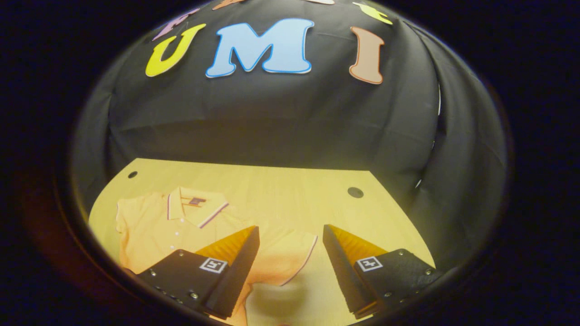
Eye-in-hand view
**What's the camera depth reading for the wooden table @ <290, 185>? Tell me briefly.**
Around 16 inches.

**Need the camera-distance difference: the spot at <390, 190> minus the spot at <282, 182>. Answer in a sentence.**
The gap is 4 inches.

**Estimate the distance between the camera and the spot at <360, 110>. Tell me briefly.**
Roughly 16 inches.

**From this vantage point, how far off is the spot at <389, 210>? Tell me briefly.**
Around 13 inches.

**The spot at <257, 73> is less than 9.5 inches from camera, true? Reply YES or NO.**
NO

